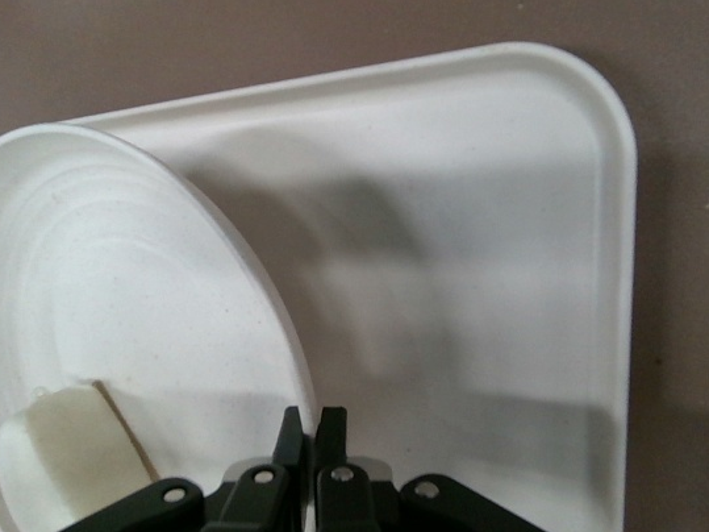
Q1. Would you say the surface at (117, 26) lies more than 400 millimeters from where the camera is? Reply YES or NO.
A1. NO

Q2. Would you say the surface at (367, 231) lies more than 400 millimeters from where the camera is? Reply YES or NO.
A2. NO

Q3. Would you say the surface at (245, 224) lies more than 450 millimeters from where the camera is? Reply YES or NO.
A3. NO

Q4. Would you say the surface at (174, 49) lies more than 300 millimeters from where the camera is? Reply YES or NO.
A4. NO

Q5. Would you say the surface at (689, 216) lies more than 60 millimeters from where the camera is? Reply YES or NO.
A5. YES

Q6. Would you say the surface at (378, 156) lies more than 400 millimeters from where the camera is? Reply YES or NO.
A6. NO

